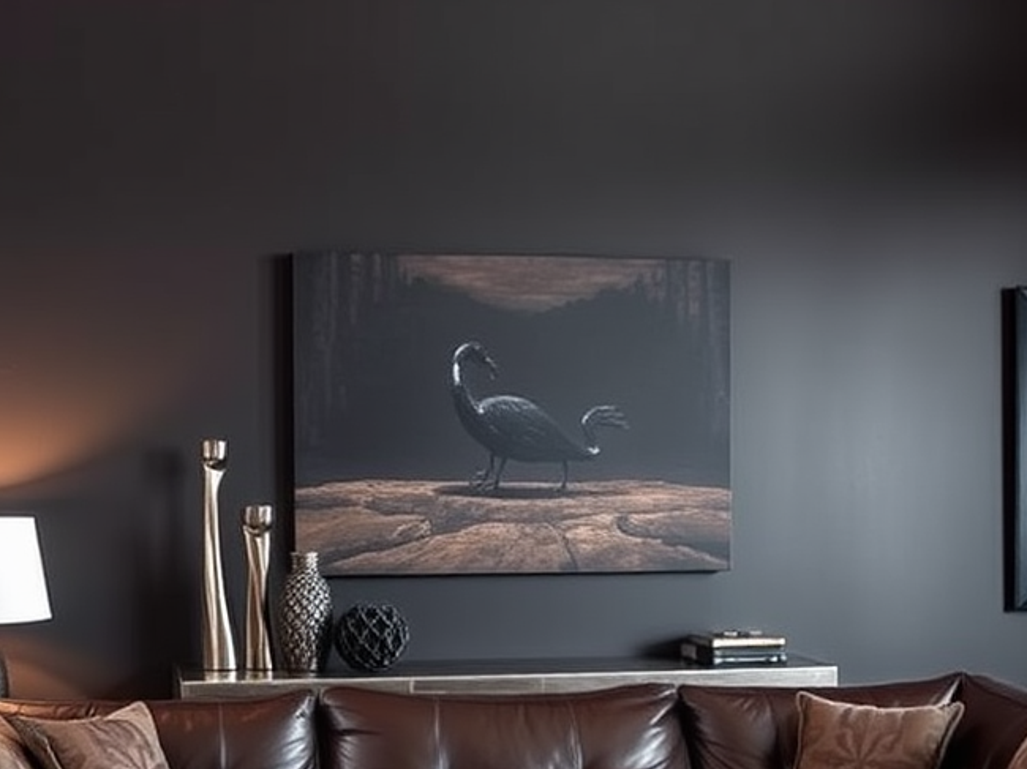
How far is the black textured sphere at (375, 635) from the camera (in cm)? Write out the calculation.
Edge pixels: (331, 639), (409, 639)
Real size ≈ 23.2 cm
Size in pixels = 409 − 331 = 78 px
Focal length ≈ 2140 px
Depth = focal length × real size ÷ size in pixels = 2140 × 23.2 ÷ 78 = 636.5 cm
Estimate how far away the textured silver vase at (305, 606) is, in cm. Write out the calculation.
Edge pixels: (305, 552), (305, 677)
Real size ≈ 36.8 cm
Size in pixels = 677 − 552 = 125 px
Depth = focal length × real size ÷ size in pixels = 2140 × 36.8 ÷ 125 = 630.0 cm
